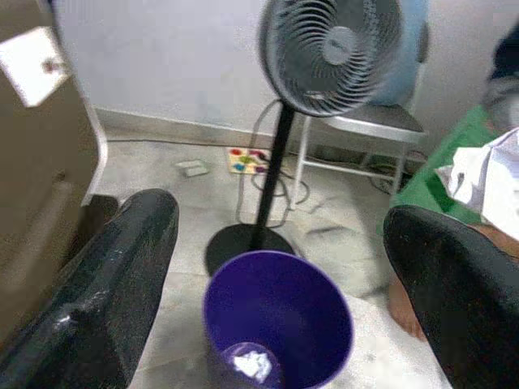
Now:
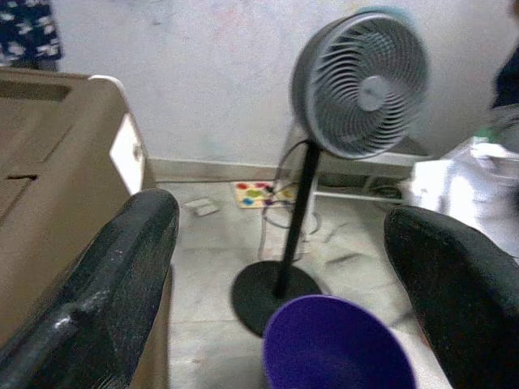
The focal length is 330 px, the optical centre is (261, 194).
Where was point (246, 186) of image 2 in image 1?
[240, 152]
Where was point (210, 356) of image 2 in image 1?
[175, 305]
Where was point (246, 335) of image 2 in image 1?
hidden
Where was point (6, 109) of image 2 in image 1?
out of view
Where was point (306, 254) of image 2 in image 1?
[288, 222]
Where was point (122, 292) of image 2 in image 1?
on the gripper
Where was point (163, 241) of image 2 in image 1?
on the gripper
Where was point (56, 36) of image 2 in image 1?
out of view
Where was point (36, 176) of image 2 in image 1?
out of view
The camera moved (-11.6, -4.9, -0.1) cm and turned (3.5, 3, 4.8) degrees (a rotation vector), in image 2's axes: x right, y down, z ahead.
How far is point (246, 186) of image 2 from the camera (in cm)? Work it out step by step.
In image 1: (240, 152)
Lens distortion: small
Without the rotation = (240, 152) rotated by (-3.5, -3, -4.8) degrees = (220, 175)
Disparity in x = 220 - 246 = -26 px
Pixels from centre = 220 - 261 = -41 px
Depth = (focal length × move right - pixels from centre × move ahead) / disparity = (330 × (-11.6) - (-41) × (-0.1)) / (-26) = (-3828 - 4.1) / (-26) = -3832.1 / (-26) = 147.4 cm
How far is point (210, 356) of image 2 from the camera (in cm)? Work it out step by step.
In image 1: (175, 305)
Lens distortion: small
Without the rotation = (175, 305) rotated by (-3.5, -3, -4.8) degrees = (165, 338)
Disparity in x = 165 - 210 = -45 px
Pixels from centre = 165 - 261 = -96 px
Depth = (focal length × move right - pixels from centre × move ahead) / disparity = (330 × (-11.6) - (-96) × (-0.1)) / (-45) = (-3828 - 9.6) / (-45) = -3837.6 / (-45) = 85.3 cm
